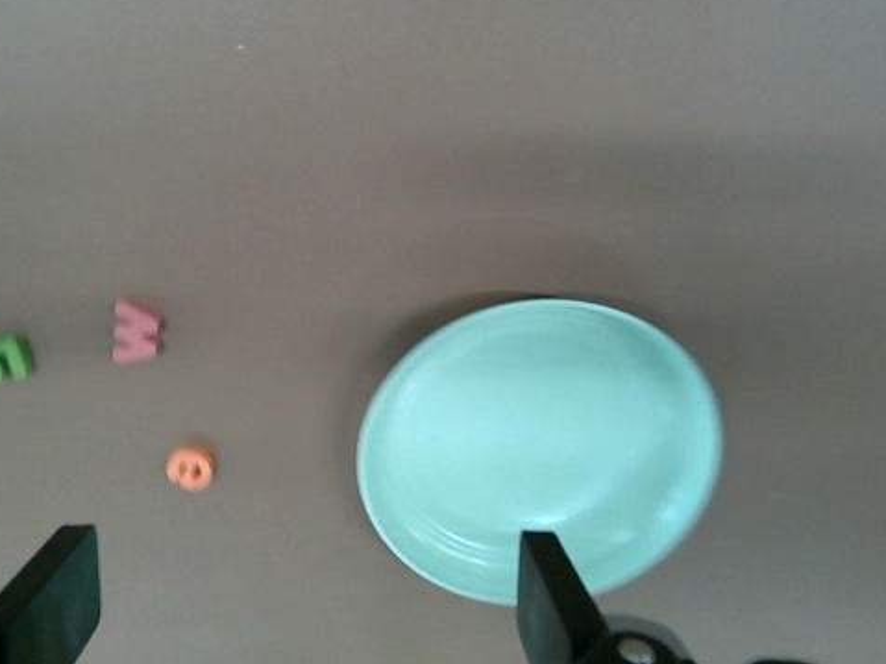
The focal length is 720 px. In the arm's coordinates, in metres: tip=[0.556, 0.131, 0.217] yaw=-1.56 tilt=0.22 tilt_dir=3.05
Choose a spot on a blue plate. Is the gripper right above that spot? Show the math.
Blue plate: at (544, 413)
Going straight down, the gripper lands at: (345, 257)
Gap right in the picture ≈ 0.111 m
Gap up in the picture ≈ -0.092 m
Picture right, in the arm's axes = (cos(yaw), sin(yaw)) = (cos(-1.56), sin(-1.56)) = (0.011, -1.000)
Picture up, in the arm's axes = (-sin(yaw), cos(yaw)) = (1.000, 0.011)
Move = gap right × picture right + gap up × picture up = 0.111 × (0.011, -1.000) + (-0.092) × (1.000, 0.011) = (-0.091, -0.112) m
Target = tip + move = (0.556, 0.131) + (-0.091, -0.112) = (0.465, 0.019) m
Length of the move = √((-0.091)² + (-0.112)²) = 0.144 m
Lined up (within 0.02 m)? 0.144 ≥ 0.02, so no
